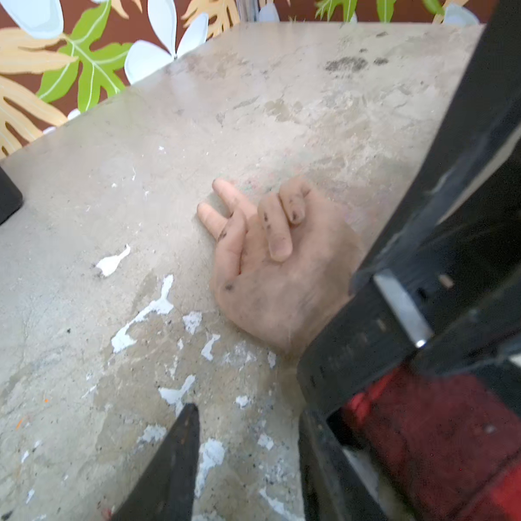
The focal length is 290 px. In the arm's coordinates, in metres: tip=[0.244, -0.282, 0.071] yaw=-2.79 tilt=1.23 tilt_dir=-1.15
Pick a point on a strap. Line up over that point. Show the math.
Strap: at (356, 343)
Spot straight below the gripper: (275, 462)
Offset right in the image ≈ 0.036 m
Offset up in the image ≈ 0.013 m
Image right, in the arm's axes = (cos(yaw), sin(yaw)) = (cos(-2.79), sin(-2.79)) = (-0.939, -0.344)
Image up, in the arm's axes = (-sin(yaw), cos(yaw)) = (0.344, -0.939)
Move = offset right × image right + offset up × image up = 0.036 × (-0.939, -0.344) + 0.013 × (0.344, -0.939) = (-0.029, -0.025) m
New position = tip + move = (0.244, -0.282) + (-0.029, -0.025) = (0.215, -0.307) m
Length of the move = √((-0.029)² + (-0.025)²) = 0.038 m
Already lined up (within 0.02 m)? 0.038 ≥ 0.02, so no
